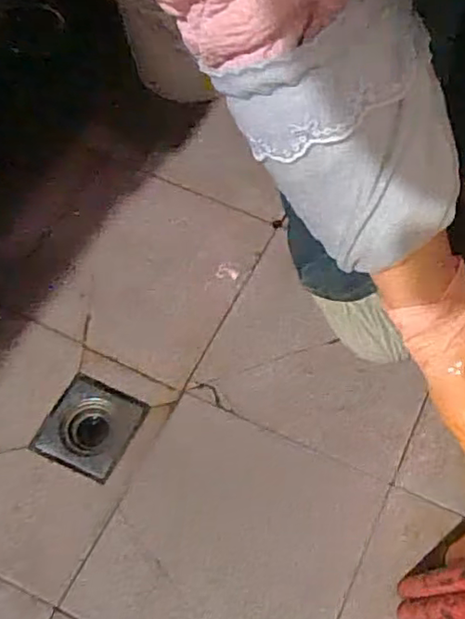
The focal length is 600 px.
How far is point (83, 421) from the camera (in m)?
0.767
